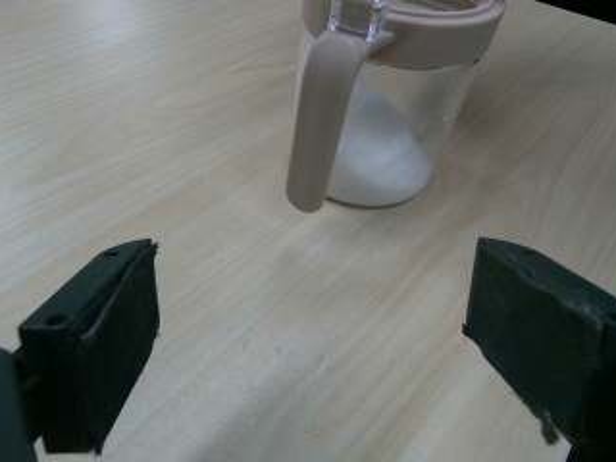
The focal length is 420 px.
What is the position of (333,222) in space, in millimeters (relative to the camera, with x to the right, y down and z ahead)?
(12, -4, 207)

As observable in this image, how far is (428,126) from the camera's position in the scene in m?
0.187

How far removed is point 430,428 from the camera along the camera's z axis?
0.146 meters

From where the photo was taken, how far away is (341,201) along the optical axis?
212 millimetres

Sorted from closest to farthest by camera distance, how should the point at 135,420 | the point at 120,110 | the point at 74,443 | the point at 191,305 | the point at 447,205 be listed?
1. the point at 74,443
2. the point at 135,420
3. the point at 191,305
4. the point at 447,205
5. the point at 120,110

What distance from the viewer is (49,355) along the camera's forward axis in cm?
6.0

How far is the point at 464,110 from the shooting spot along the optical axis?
294 mm

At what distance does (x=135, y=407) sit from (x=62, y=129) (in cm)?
17.0

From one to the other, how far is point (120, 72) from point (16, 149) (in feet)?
0.313

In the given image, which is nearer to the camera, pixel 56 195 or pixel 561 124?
pixel 56 195

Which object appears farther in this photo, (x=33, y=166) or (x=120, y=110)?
(x=120, y=110)

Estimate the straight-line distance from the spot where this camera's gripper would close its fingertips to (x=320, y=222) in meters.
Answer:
0.093

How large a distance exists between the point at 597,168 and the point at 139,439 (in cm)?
28.7

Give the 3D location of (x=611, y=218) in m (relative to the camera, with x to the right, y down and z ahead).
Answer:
(0.162, -0.007, 0.234)

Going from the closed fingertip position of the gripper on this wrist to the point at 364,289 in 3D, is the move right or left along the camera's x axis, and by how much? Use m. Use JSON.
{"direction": "right", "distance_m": 0.022}

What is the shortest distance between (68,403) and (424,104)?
16.2cm

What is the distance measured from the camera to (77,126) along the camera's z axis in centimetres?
23.3

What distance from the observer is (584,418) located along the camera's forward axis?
0.070m

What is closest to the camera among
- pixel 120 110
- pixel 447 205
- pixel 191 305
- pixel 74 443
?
pixel 74 443

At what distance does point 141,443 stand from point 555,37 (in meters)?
0.467

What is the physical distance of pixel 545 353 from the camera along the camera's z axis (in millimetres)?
77

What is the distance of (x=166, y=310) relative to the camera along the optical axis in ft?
0.532

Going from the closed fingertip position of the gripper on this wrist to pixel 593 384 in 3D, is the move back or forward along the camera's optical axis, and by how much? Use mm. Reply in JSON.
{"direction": "back", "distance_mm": 46}

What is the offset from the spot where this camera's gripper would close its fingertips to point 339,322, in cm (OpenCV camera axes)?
(1.0, 2.9, 5.6)

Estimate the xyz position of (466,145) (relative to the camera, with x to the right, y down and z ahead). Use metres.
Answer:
(0.098, -0.053, 0.267)

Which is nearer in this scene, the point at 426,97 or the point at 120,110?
the point at 426,97

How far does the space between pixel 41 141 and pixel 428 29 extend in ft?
0.665
